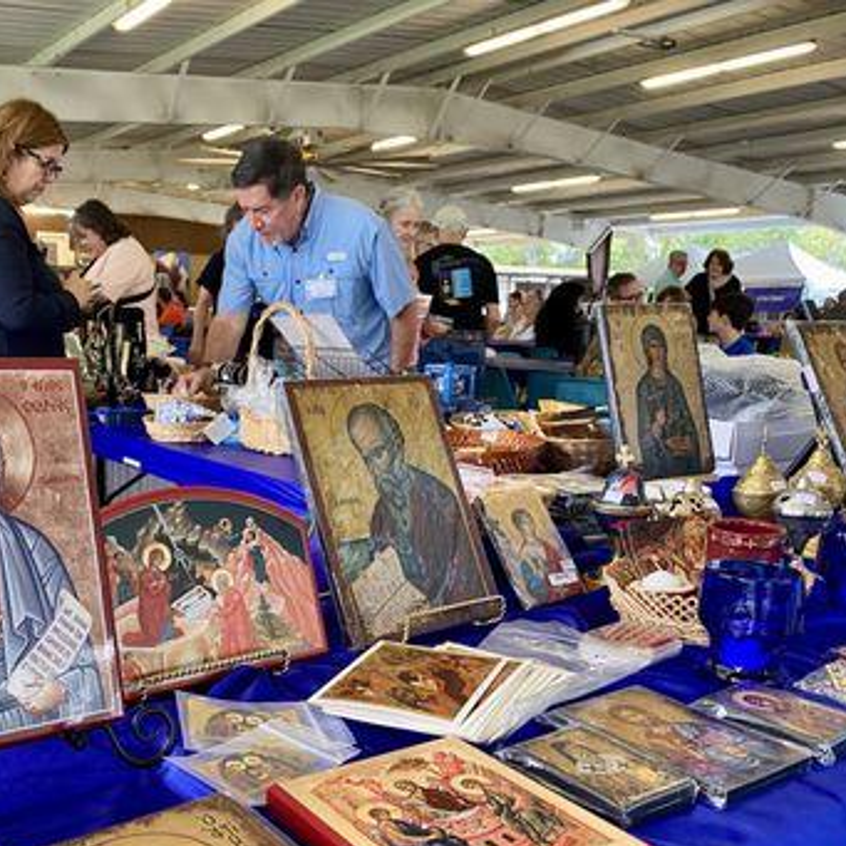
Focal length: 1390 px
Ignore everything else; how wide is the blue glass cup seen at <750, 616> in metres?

0.10

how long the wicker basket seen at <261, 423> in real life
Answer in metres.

0.26

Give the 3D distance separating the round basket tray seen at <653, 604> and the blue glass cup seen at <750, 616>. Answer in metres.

0.17

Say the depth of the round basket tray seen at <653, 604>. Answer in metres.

1.54

